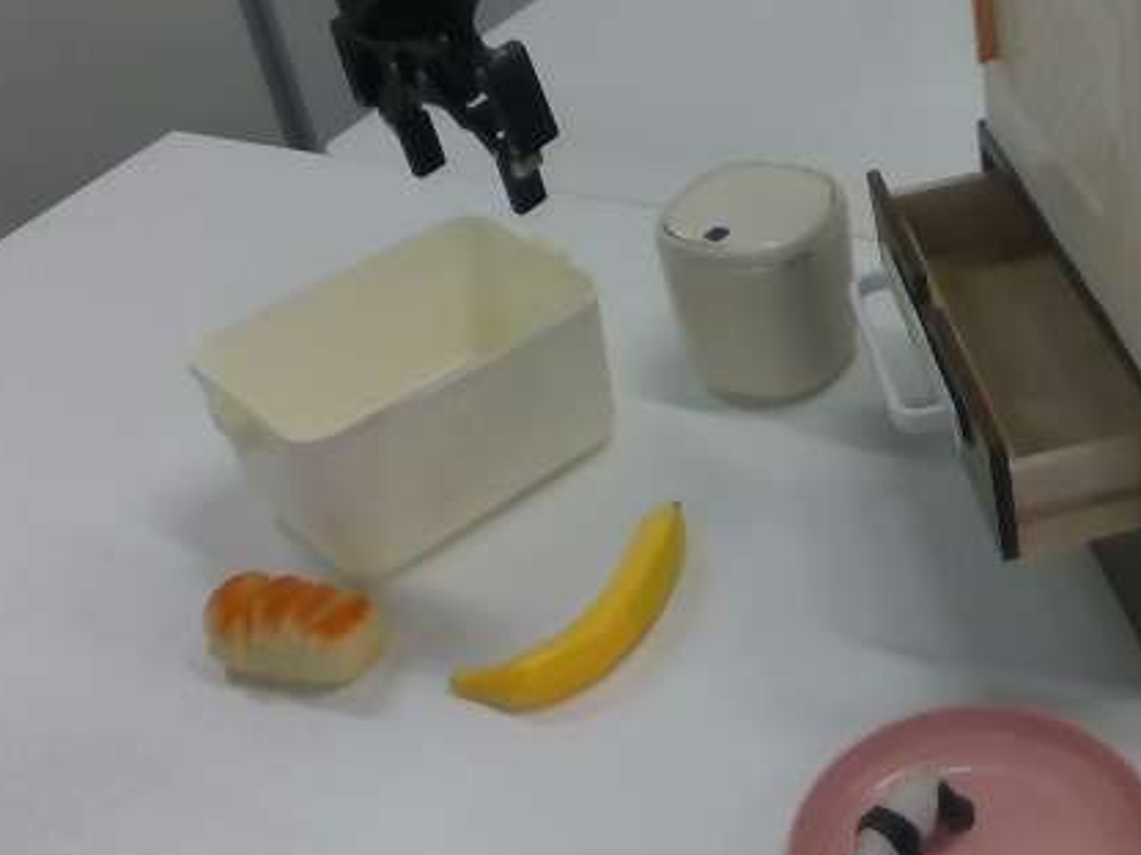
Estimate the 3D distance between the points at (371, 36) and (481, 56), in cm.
5.8
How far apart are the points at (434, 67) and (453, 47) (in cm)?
2.4
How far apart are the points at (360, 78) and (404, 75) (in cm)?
5.4
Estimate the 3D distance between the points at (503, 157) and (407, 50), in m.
0.08
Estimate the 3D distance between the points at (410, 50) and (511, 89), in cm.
6.8
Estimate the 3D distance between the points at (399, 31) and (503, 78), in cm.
5.9
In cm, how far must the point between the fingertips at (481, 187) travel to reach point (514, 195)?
5.1
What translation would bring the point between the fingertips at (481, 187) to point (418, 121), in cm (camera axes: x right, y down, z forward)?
-3.9, -3.9, 0.7
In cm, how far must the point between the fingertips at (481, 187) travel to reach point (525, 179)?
6.1
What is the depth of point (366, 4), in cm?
86.5
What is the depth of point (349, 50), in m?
0.95
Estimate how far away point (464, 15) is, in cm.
88.6
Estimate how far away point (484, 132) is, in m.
0.91
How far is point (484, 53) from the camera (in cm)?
88.3
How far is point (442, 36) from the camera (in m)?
0.88
